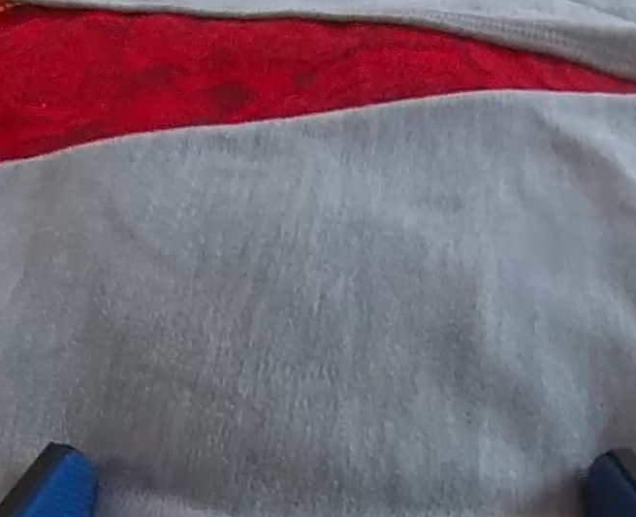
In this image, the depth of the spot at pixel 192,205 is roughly 5.5 inches.
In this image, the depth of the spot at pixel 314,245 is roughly 5.2 inches.
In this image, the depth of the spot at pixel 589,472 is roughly 3.7 inches.
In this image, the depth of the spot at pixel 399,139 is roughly 5.8 inches.
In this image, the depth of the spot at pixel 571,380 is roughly 4.2 inches.
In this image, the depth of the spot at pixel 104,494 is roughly 3.9 inches.
